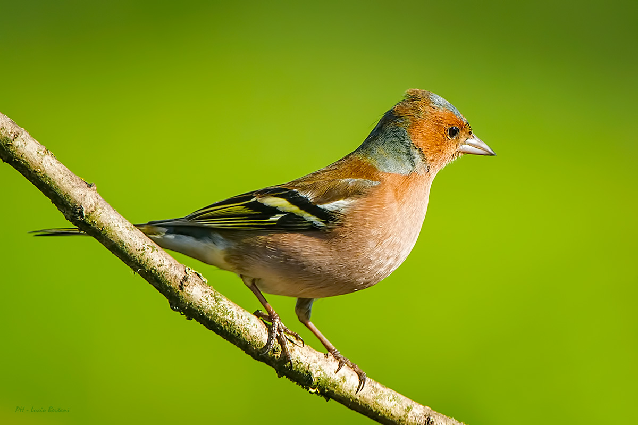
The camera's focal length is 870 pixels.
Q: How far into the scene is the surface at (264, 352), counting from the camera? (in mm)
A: 235
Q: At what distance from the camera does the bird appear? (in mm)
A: 265
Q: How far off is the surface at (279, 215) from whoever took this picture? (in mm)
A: 269
